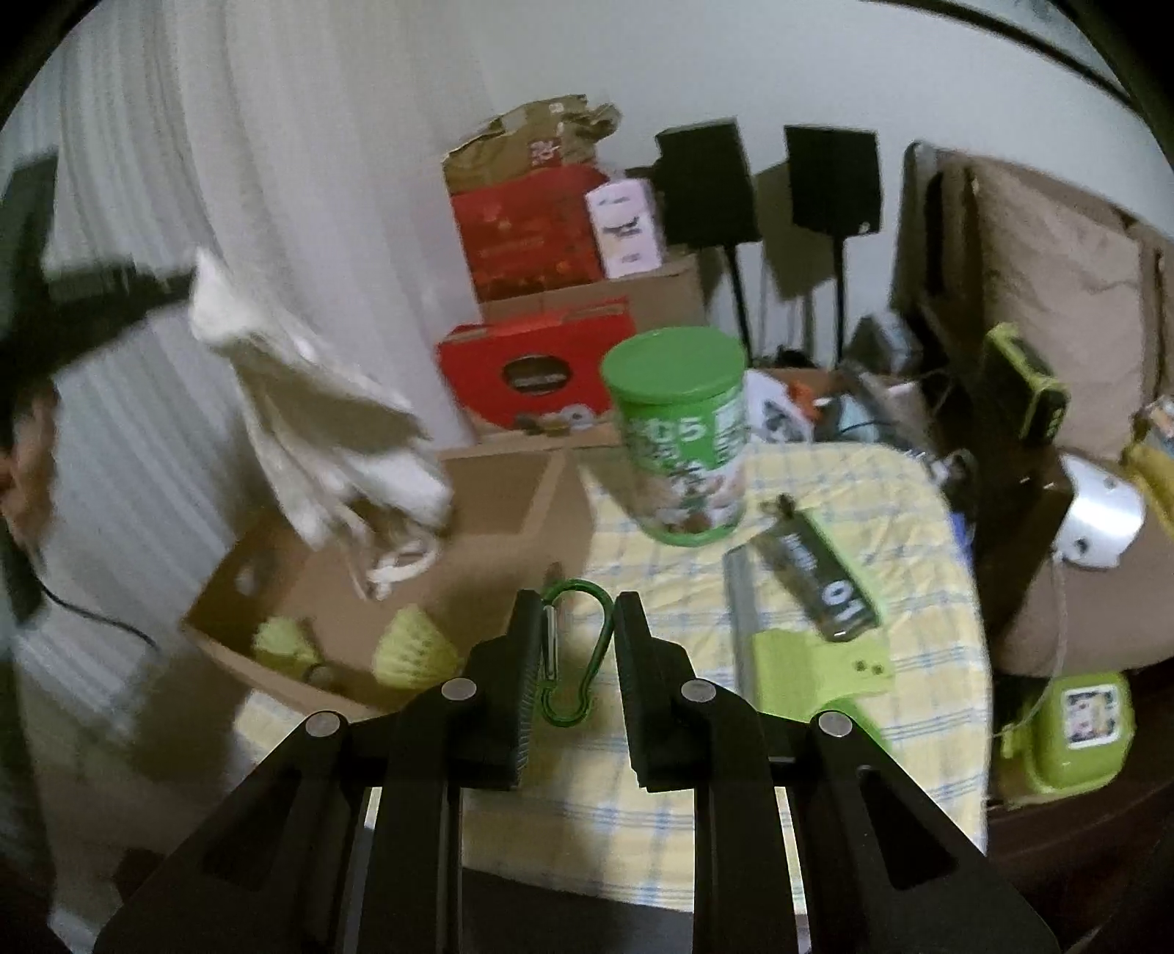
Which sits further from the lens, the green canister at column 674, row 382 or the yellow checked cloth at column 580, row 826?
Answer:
My answer is the green canister.
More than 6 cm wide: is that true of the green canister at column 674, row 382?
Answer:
Yes
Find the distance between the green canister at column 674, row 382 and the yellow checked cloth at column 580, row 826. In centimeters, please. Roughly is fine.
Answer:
It's about 27 cm.
